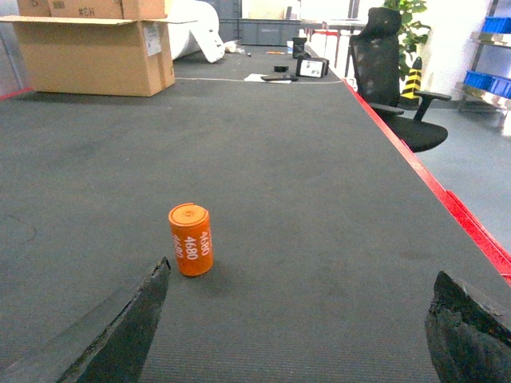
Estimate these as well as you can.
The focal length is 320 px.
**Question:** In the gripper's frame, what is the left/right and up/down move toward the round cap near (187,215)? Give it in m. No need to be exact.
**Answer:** left by 0.10 metres; down by 0.13 metres

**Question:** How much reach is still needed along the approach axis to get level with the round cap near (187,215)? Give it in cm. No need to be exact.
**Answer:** 23 centimetres

